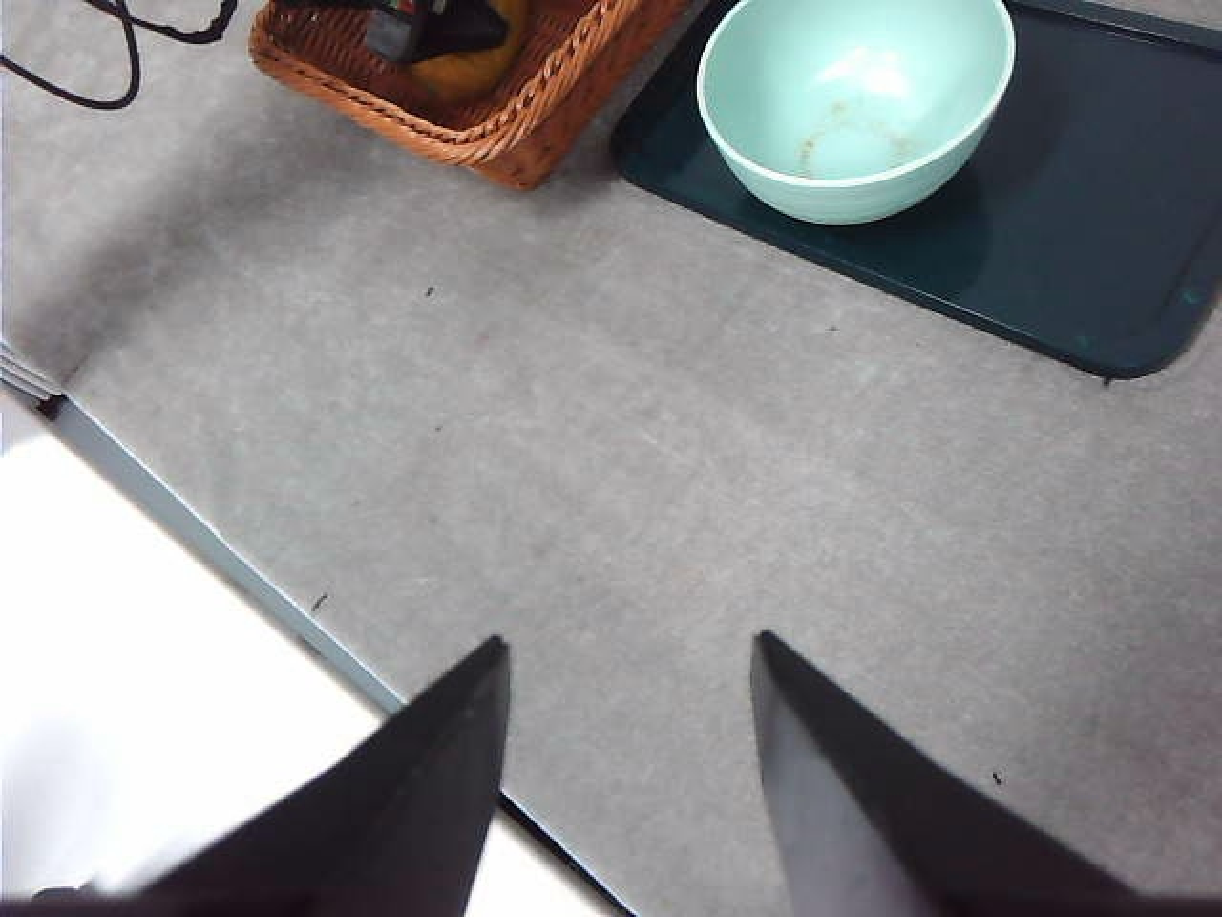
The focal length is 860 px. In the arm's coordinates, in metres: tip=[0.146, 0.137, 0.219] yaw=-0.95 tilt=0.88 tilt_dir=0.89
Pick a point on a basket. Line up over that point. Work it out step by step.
Basket: pixel (583, 46)
Going straight down, the gripper lands at: (806, 795)
Error right in the picture ≈ -0.061 m
Error up in the picture ≈ 0.302 m
Picture right, in the arm's axes = (cos(yaw), sin(yaw)) = (cos(-0.95), sin(-0.95)) = (0.582, -0.813)
Picture up, in the arm's axes = (-sin(yaw), cos(yaw)) = (0.813, 0.582)
Move = error right · picture right + error up · picture up = -0.061 · (0.582, -0.813) + 0.302 · (0.813, 0.582) = (0.210, 0.225) m
New position = tip + move = (0.146, 0.137) + (0.210, 0.225) = (0.356, 0.362) m
Length of the move = √(0.210² + 0.225²) = 0.308 m
Already lined up (within 0.02 m)? 0.308 ≥ 0.02, so no
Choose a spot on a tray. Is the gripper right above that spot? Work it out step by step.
Tray: pixel (1072, 243)
Going straight down, the gripper lands at: (806, 795)
Error right in the picture ≈ 0.123 m
Error up in the picture ≈ 0.202 m
Picture right, in the arm's axes = (cos(yaw), sin(yaw)) = (cos(-0.95), sin(-0.95)) = (0.582, -0.813)
Picture up, in the arm's axes = (-sin(yaw), cos(yaw)) = (0.813, 0.582)
Move = error right · picture right + error up · picture up = 0.123 · (0.582, -0.813) + 0.202 · (0.813, 0.582) = (0.236, 0.018) m
New position = tip + move = (0.146, 0.137) + (0.236, 0.018) = (0.382, 0.155) m
Length of the move = √(0.236² + 0.018²) = 0.237 m
Lined up (within 0.02 m)? 0.237 ≥ 0.02, so no
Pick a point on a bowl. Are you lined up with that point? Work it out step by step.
Bowl: pixel (842, 106)
Going straight down, the gripper lands at: (806, 795)
Error right in the picture ≈ 0.045 m
Error up in the picture ≈ 0.290 m
Picture right, in the arm's axes = (cos(yaw), sin(yaw)) = (cos(-0.95), sin(-0.95)) = (0.582, -0.813)
Picture up, in the arm's axes = (-sin(yaw), cos(yaw)) = (0.813, 0.582)
Move = error right · picture right + error up · picture up = 0.045 · (0.582, -0.813) + 0.290 · (0.813, 0.582) = (0.262, 0.132) m
New position = tip + move = (0.146, 0.137) + (0.262, 0.132) = (0.408, 0.269) m
Length of the move = √(0.262² + 0.132²) = 0.293 m
Lined up (within 0.02 m)? 0.293 ≥ 0.02, so no
